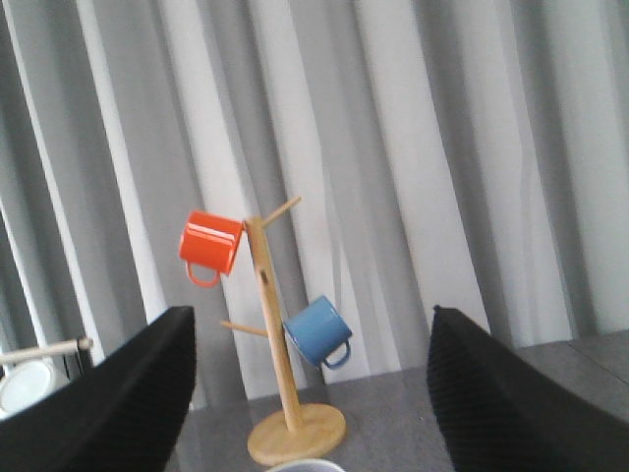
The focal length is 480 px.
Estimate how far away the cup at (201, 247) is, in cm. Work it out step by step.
Physical span ≈ 7.1 cm
Endpoints: (180, 242), (234, 257)
Span in the image = √((234 − 180)² + (257 − 242)²) = 56 px
Distance = focal length × physical span / span in the image = 480 × 7.1 / 56 = 60.9 cm
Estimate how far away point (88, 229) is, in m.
0.814
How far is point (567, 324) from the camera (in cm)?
78.6
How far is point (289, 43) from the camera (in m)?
0.746
